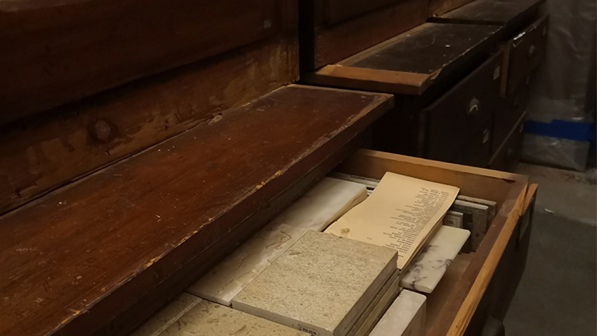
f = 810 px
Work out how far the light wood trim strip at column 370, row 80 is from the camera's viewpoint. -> The camera is 144.1 cm from the light wood trim strip at column 370, row 80.
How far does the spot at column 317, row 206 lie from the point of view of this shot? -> Close to 126.7 cm.
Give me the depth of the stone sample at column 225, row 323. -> Looks like 101.0 cm.
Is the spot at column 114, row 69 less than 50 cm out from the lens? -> no
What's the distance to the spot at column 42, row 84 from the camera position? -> The camera is 101.9 cm from the spot at column 42, row 84.
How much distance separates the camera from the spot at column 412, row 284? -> Roughly 112.9 cm from the viewpoint.
